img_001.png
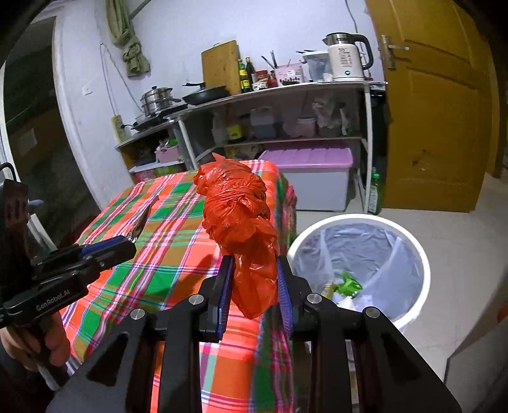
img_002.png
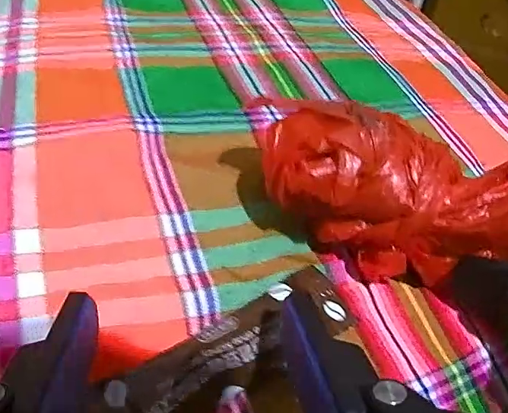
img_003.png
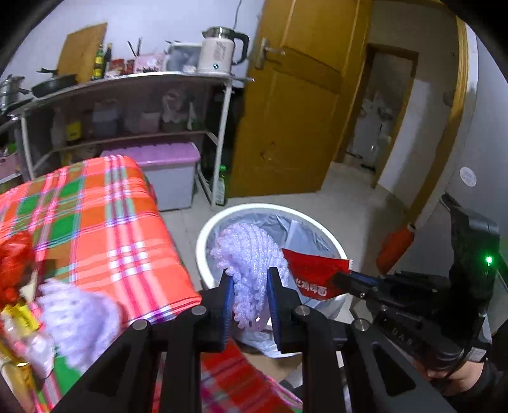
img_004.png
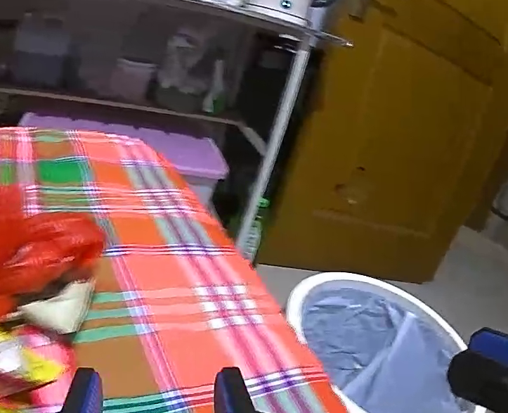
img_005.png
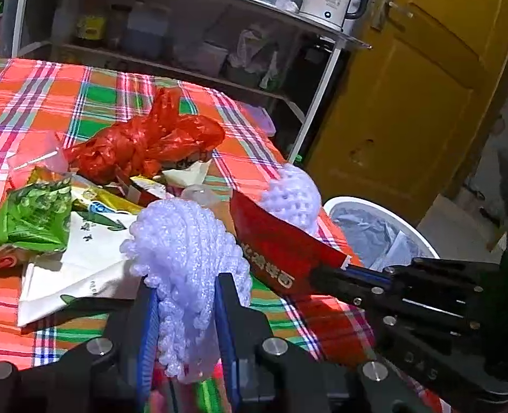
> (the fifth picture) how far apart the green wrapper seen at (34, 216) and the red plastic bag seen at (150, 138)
0.119 m
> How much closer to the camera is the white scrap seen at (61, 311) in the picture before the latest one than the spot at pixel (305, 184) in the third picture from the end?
1.232 m
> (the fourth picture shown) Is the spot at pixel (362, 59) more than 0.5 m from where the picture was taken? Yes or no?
Yes
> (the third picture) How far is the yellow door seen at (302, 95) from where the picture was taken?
0.953 m
